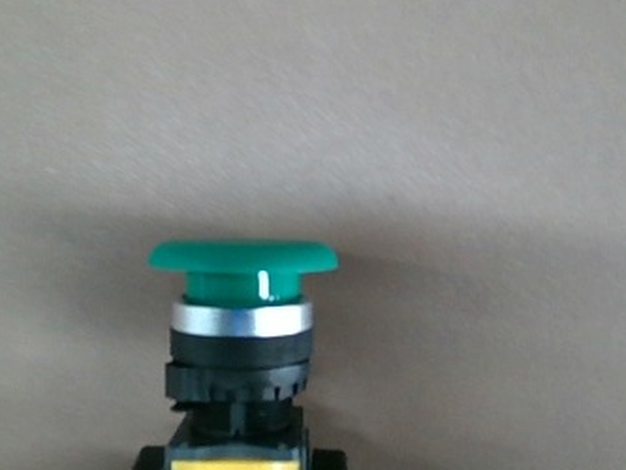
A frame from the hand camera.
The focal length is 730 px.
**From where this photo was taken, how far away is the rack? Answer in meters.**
Rack not found.

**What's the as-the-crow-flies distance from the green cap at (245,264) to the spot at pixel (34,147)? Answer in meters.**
0.074 meters.

